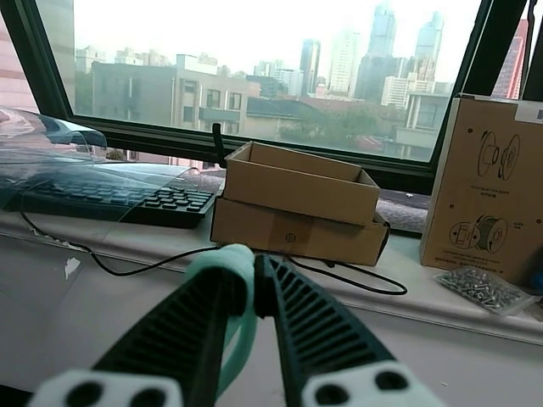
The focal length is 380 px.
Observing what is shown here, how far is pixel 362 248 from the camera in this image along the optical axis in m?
0.458

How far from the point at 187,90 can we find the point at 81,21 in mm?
260

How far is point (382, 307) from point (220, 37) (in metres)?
0.626

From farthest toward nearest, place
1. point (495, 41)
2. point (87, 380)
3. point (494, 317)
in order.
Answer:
point (495, 41) > point (494, 317) > point (87, 380)

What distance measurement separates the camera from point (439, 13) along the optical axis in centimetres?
70.4

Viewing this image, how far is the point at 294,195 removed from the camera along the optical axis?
440 millimetres

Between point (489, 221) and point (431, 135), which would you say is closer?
point (489, 221)

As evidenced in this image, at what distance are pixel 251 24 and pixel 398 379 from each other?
793 mm

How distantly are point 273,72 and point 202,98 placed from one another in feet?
0.544

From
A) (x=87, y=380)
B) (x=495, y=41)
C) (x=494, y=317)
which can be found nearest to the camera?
(x=87, y=380)

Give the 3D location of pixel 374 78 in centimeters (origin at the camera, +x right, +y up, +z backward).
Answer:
(21.0, 23.5, -77.1)

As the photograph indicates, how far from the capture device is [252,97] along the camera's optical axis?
2.695 ft

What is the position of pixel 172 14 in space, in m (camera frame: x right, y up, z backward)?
(-0.196, 0.370, -0.788)

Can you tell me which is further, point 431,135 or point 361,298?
point 431,135

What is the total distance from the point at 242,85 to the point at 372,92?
0.269 m

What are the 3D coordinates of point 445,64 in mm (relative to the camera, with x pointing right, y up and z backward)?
(338, 252, -740)

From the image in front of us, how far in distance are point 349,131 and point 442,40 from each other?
0.780 feet

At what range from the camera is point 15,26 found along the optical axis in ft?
2.438

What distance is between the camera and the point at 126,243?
441 millimetres

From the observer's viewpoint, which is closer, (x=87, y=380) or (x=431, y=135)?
(x=87, y=380)

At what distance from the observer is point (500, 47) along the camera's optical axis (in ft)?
2.096

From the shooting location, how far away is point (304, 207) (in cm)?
44.2

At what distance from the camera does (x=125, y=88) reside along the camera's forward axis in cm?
85.5
